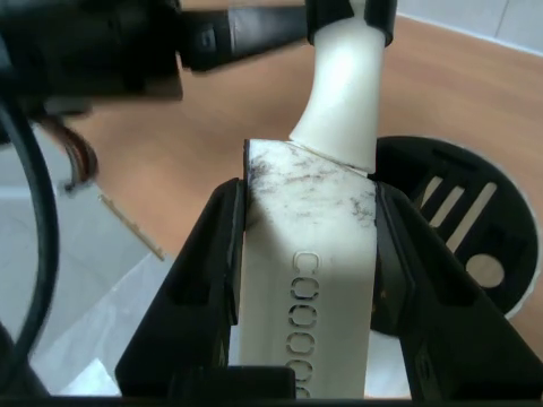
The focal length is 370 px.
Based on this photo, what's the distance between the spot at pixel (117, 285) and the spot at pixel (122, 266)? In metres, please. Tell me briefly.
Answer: approx 0.093 metres
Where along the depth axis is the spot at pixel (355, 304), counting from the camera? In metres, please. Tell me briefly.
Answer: Roughly 0.128 metres.
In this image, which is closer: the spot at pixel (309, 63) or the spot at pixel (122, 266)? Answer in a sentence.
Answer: The spot at pixel (309, 63) is the nearer one.
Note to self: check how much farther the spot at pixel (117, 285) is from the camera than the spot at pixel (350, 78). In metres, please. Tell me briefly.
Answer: 1.245 metres behind.
